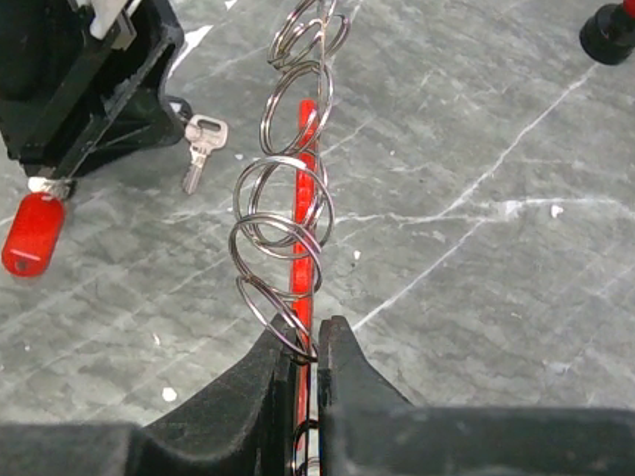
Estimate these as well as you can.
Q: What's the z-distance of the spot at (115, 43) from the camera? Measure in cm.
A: The spot at (115, 43) sits about 21.1 centimetres away.
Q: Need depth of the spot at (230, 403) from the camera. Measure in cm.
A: The depth is 8.7 centimetres.
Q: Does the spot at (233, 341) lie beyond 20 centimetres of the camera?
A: yes
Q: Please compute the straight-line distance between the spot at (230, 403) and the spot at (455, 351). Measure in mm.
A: Straight line: 265 millimetres.
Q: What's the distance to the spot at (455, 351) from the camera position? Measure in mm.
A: Its depth is about 332 millimetres.
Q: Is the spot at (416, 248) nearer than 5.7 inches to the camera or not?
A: no
